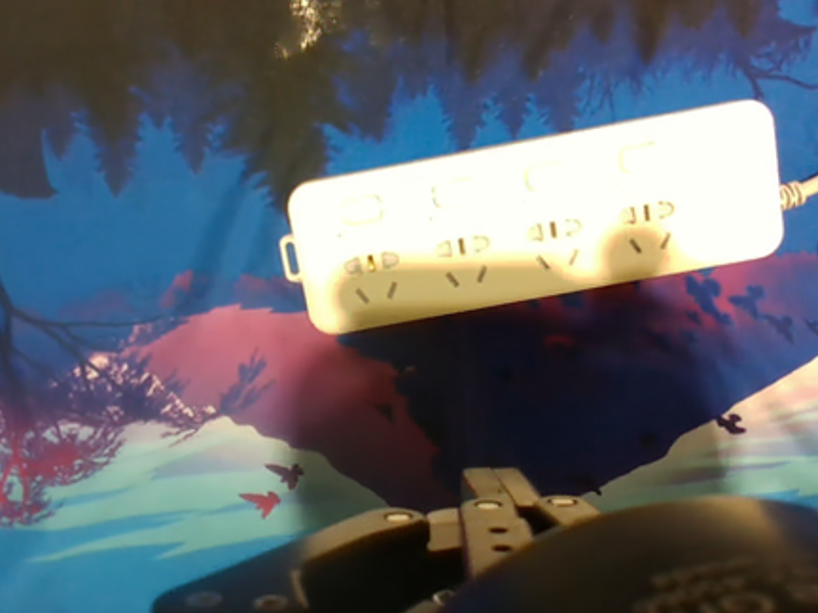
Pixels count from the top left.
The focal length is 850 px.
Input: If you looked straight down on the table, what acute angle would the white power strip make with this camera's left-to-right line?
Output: 10 deg.
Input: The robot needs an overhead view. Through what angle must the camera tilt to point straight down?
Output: 12 deg.
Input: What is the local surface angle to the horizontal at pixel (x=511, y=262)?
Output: 2 deg.
